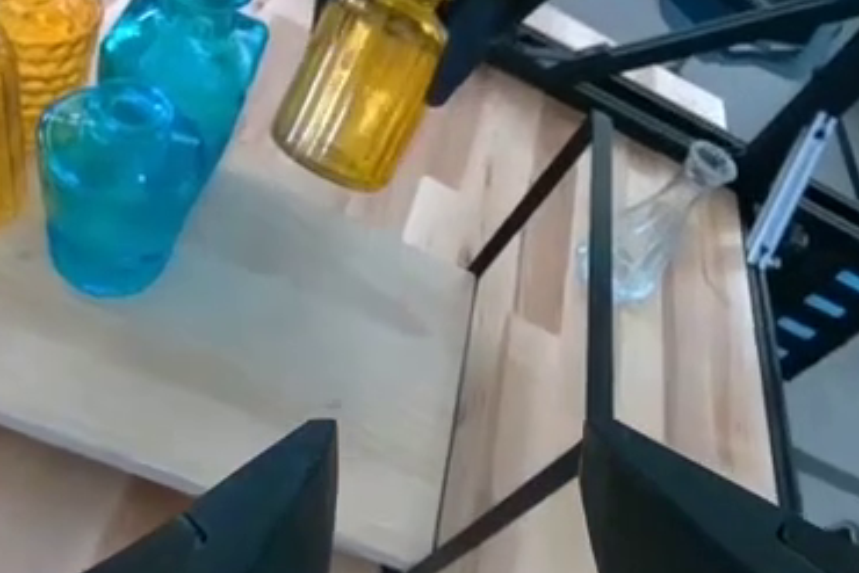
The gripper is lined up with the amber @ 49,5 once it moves 17.1 centimeters to the left and 7.6 centimeters up.
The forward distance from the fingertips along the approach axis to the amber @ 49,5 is 27.1 centimeters.
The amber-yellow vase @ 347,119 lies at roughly 33.2 centimeters from the camera.
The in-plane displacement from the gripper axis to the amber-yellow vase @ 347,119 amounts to 3.5 centimeters to the left and 2.7 centimeters up.
